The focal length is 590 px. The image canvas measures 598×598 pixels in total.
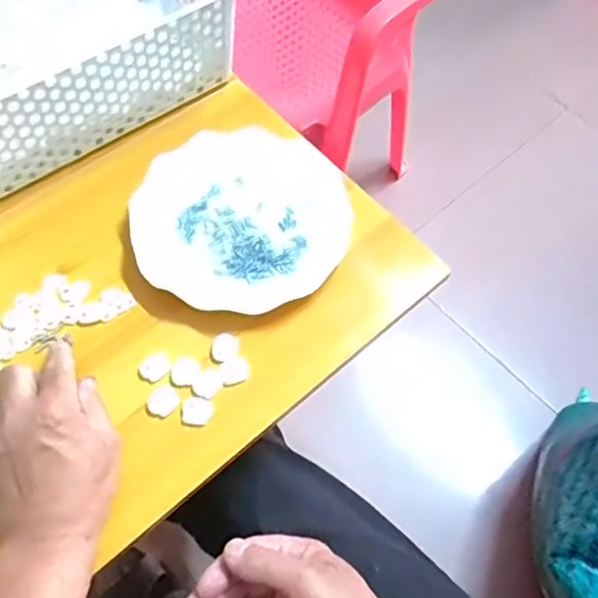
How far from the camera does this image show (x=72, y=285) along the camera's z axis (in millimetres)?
493

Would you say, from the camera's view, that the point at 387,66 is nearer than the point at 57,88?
No

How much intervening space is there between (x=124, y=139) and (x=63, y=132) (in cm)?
6.8

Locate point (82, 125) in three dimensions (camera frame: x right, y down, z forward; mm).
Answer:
(-189, -152, 521)

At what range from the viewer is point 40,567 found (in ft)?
1.14

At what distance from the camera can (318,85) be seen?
883mm

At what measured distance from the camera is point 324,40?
0.95 metres

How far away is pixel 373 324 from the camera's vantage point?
583 mm

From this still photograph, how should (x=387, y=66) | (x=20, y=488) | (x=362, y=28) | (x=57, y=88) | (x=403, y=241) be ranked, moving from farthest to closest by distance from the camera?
1. (x=387, y=66)
2. (x=362, y=28)
3. (x=403, y=241)
4. (x=57, y=88)
5. (x=20, y=488)

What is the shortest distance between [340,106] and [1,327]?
0.49 m

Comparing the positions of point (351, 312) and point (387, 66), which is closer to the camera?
point (351, 312)

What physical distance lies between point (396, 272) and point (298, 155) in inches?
5.57

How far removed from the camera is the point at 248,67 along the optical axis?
0.92 metres

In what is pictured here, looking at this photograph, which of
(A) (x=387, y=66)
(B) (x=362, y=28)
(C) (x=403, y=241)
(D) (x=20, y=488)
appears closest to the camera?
(D) (x=20, y=488)

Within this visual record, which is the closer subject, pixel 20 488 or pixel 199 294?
pixel 20 488

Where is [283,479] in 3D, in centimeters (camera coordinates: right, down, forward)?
(-1.4, 15.7, 51.9)

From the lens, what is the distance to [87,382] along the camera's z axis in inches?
17.51

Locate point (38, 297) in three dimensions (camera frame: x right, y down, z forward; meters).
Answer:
(-0.213, -0.002, 0.488)

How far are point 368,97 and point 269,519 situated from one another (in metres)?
0.71

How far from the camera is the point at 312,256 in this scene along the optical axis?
50.2 centimetres

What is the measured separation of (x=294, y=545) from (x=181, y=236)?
26.8 cm

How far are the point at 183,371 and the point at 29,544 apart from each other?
0.16 metres

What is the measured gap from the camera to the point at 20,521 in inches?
14.54
